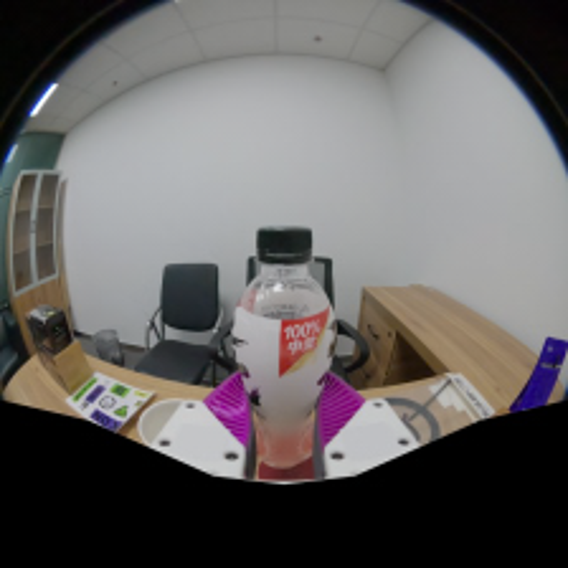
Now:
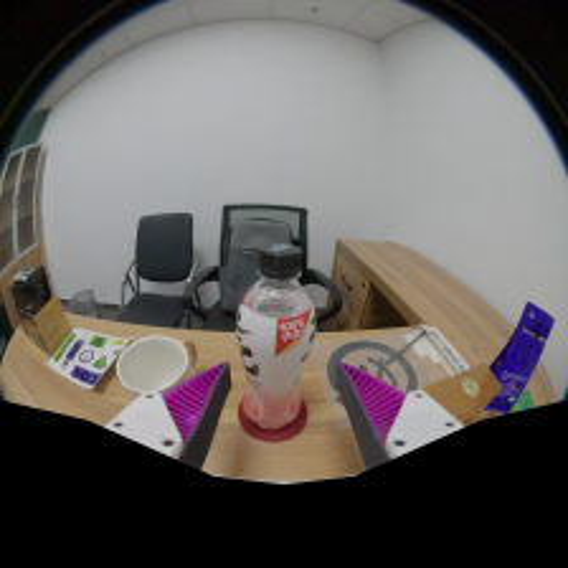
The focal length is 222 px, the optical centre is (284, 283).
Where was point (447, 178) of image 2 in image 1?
[466, 211]
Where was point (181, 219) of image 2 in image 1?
[206, 269]
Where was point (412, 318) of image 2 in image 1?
[437, 366]
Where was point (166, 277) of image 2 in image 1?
[191, 326]
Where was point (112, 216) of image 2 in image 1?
[137, 261]
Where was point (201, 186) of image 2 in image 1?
[226, 236]
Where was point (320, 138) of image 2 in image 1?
[340, 183]
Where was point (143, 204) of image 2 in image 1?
[168, 251]
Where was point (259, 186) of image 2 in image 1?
hidden
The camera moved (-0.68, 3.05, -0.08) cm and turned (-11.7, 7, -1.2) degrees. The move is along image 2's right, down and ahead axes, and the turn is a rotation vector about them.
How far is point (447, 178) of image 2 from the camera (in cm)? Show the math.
Match in image 1: (466, 211)
Lens distortion: too large to triangulate
Estimated depth ≈ 76.2 cm
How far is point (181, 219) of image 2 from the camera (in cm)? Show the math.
Match in image 1: (206, 269)
Lens distortion: too large to triangulate
Estimated depth ≈ 108.2 cm
